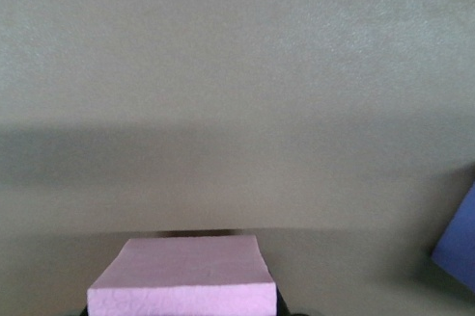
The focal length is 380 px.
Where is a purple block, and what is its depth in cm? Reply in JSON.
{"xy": [180, 305], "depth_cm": 11.1}
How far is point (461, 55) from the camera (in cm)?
17.5
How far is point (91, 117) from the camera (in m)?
0.181
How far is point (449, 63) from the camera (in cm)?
17.6
